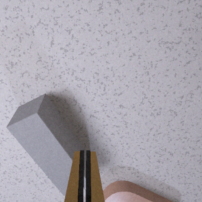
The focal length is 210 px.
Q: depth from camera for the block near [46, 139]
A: 247 millimetres
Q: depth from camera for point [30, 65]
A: 248 millimetres
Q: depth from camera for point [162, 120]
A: 295 millimetres
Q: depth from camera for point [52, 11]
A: 218 millimetres
